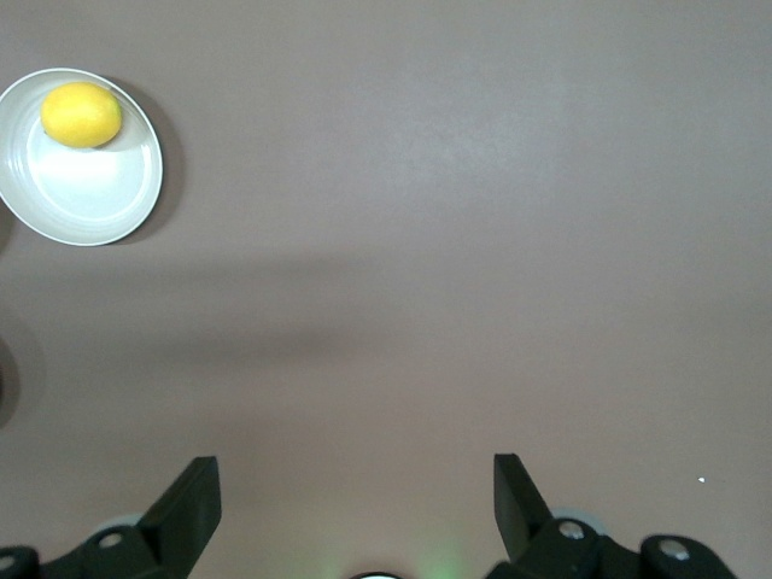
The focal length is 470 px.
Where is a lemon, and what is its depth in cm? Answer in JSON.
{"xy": [80, 115], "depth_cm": 48.3}
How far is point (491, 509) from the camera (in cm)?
64.1
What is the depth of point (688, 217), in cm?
58.0
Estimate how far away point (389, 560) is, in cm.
65.5
